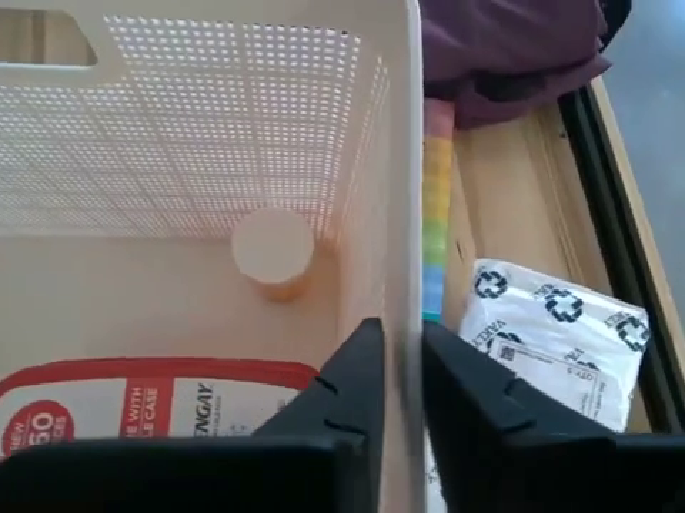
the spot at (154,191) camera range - 10.3 in.
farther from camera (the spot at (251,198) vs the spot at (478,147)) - The spot at (478,147).
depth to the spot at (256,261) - 10.0 in.
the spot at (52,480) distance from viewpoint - 1.5 in.
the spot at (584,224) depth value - 13.3 in.
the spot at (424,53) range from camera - 12.4 in.
